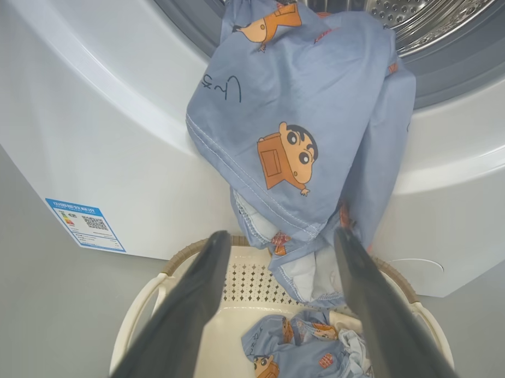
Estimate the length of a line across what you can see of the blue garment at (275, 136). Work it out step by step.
Real size ≈ 17.3 cm
Opposite edges: (188, 105), (395, 179)
Apparent size = √((395 - 188)² + (179 - 105)²) = 220 px
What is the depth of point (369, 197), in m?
0.221
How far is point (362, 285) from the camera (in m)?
0.075
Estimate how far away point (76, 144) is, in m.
0.233
